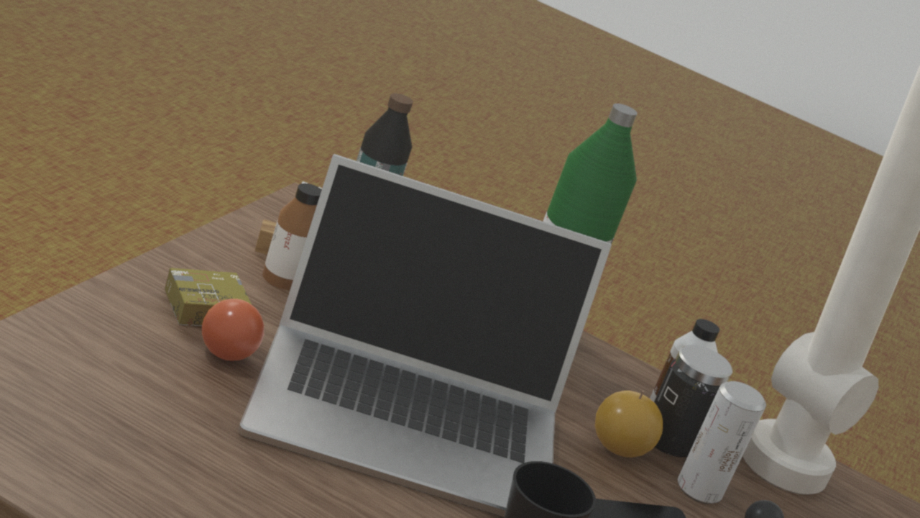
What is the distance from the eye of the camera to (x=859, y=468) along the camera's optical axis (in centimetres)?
368.1

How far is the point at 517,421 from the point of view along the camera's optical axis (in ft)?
5.442

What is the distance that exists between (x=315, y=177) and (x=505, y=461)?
105.44 inches

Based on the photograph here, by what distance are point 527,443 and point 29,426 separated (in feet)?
1.737

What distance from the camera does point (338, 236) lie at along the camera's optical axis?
1678mm

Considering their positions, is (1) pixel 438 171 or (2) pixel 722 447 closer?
(2) pixel 722 447

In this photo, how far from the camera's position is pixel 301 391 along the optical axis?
1578mm

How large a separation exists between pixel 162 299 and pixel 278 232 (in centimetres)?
16.6

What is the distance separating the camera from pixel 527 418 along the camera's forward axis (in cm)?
167.4

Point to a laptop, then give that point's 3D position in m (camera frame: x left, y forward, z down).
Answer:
(425,337), at (0.039, 1.693, 0.089)

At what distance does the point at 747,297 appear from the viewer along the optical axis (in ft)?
14.379

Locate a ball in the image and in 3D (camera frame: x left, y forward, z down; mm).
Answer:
[233, 329], at (238, 1572, 74)

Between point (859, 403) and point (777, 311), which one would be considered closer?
point (859, 403)

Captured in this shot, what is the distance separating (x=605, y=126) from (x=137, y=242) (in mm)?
2019

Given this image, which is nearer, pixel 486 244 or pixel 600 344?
pixel 486 244

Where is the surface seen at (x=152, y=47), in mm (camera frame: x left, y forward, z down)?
(957, 4654, -658)

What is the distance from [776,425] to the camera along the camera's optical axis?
5.743ft

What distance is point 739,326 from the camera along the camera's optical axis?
165.04 inches

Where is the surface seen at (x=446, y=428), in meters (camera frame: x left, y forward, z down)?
(0.014, 1.602, 0.181)
